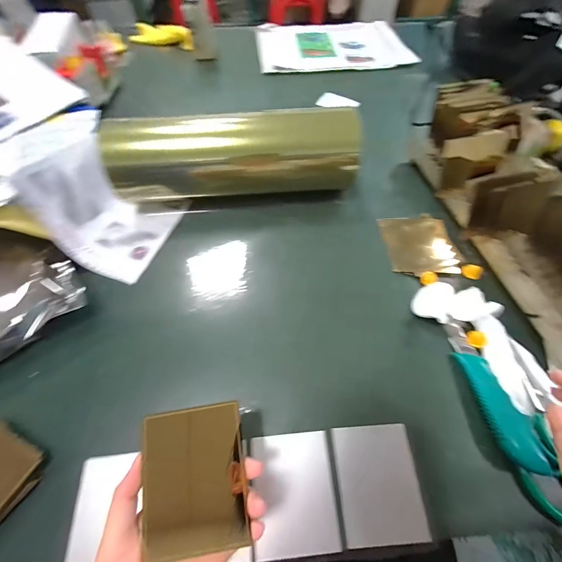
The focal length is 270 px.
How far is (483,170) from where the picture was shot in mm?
414

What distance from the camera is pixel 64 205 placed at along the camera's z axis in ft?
1.284

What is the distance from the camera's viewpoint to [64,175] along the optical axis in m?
0.394

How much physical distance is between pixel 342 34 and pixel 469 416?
946mm

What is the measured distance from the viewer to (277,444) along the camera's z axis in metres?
0.350

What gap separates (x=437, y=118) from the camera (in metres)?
0.454

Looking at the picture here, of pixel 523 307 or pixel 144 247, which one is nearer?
pixel 523 307

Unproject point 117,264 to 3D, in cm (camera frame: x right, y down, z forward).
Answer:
(-24.3, -2.5, 40.7)

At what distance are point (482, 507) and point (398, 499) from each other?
0.275ft

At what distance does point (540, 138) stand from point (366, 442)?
54.3cm

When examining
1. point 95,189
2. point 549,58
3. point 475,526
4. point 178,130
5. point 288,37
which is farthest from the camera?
point 288,37

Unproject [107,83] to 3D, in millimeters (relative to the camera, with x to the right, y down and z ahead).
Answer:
(-386, -440, 610)

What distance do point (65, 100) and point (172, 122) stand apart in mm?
280

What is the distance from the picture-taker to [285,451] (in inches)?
13.68

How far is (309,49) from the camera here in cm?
71.8

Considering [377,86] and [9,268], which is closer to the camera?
[9,268]

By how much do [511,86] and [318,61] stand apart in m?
0.429

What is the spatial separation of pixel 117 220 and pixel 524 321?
1.987 feet

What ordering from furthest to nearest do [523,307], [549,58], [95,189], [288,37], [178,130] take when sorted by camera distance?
[288,37]
[549,58]
[95,189]
[178,130]
[523,307]

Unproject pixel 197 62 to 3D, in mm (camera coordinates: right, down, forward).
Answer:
(-209, -548, 688)

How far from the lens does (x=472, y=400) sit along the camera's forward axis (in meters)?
0.316

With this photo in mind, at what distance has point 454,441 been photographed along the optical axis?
0.302m
